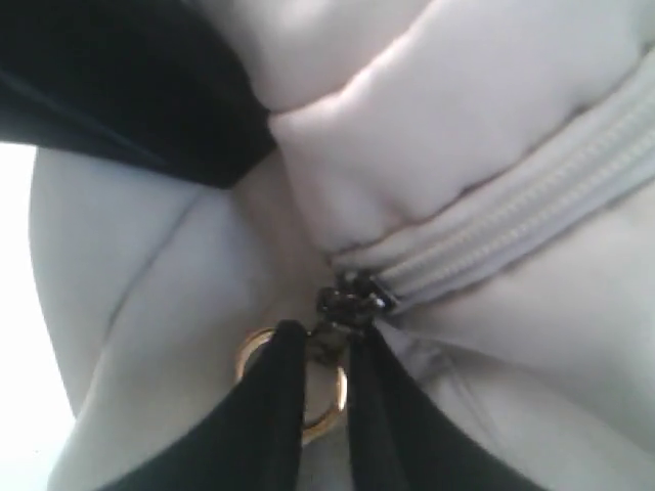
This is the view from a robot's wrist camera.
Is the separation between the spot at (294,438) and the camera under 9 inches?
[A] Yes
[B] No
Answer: A
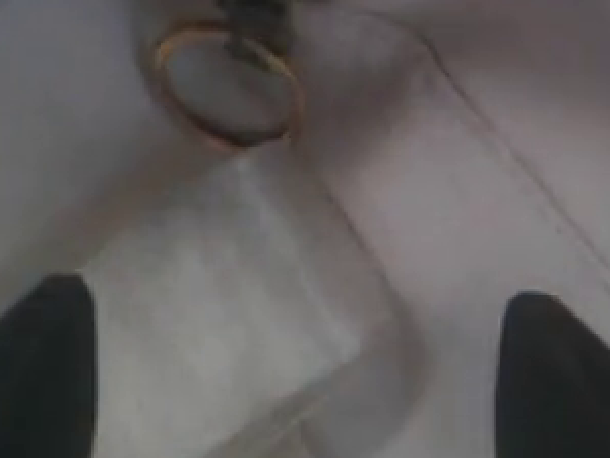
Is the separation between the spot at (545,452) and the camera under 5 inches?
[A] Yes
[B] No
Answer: A
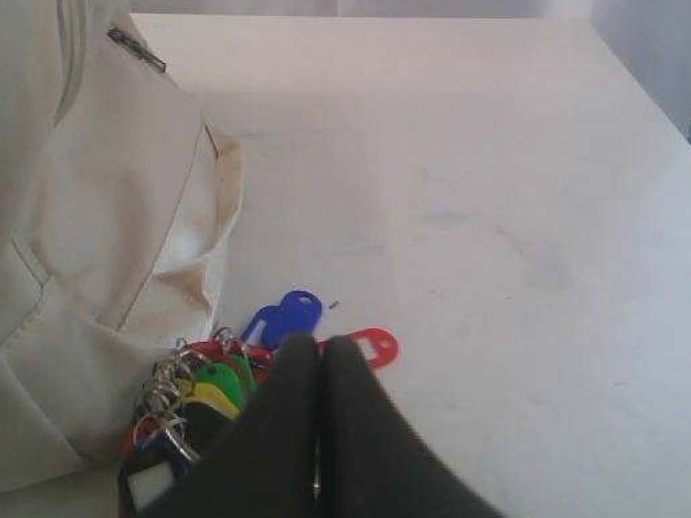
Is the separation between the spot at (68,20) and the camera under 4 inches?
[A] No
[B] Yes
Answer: A
